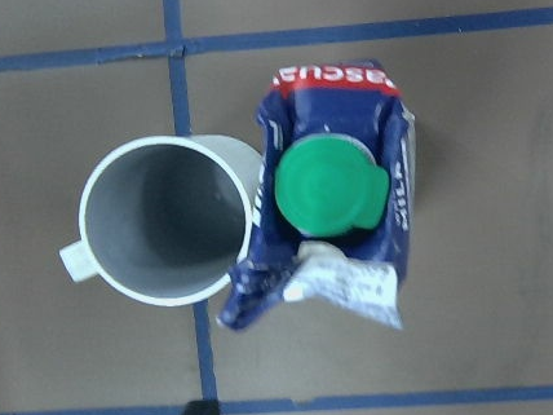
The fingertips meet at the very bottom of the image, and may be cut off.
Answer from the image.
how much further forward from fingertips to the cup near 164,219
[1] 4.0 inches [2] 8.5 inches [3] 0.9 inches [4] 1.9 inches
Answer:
[2] 8.5 inches
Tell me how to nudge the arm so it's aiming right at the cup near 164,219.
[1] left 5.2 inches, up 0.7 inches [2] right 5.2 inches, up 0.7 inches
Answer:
[1] left 5.2 inches, up 0.7 inches
